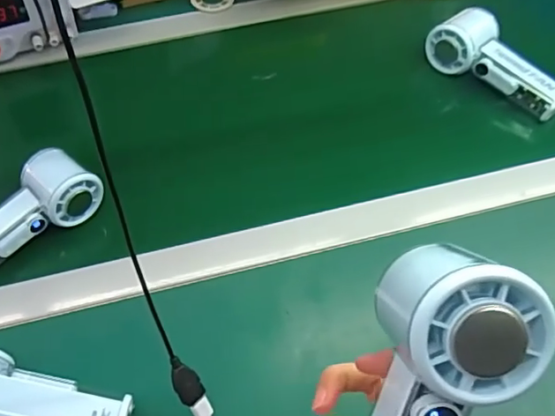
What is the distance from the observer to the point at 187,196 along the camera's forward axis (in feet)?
3.036

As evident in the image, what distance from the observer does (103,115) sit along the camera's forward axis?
844 mm

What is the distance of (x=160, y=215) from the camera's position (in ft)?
3.046

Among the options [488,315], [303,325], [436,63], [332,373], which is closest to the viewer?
[488,315]

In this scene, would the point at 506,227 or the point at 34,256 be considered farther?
the point at 506,227

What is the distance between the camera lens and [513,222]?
56.6cm

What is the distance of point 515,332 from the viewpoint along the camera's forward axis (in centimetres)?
22.2

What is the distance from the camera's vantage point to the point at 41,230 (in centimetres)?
47.8

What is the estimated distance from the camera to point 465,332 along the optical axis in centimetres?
22.0

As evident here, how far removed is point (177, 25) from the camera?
2.327 feet

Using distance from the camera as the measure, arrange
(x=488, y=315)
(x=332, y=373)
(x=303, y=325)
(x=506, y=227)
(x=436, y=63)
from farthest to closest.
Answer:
(x=436, y=63) > (x=506, y=227) > (x=303, y=325) > (x=332, y=373) > (x=488, y=315)

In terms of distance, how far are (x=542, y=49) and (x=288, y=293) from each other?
3.075ft

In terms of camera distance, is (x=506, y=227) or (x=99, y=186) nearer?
(x=99, y=186)

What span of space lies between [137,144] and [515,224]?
57.6 centimetres

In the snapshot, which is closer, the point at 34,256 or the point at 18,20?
the point at 34,256

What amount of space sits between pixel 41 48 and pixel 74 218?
269 mm

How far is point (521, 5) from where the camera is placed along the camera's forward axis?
111.4cm

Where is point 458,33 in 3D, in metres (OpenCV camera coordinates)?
(0.197, -0.192, 0.624)

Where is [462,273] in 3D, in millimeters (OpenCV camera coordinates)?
(71, 26, 219)

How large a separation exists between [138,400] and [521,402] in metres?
0.287

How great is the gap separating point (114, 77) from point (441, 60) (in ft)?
1.560

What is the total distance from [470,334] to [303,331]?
25.5 cm

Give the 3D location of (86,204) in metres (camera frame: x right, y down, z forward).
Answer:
(-0.183, -0.004, 0.493)
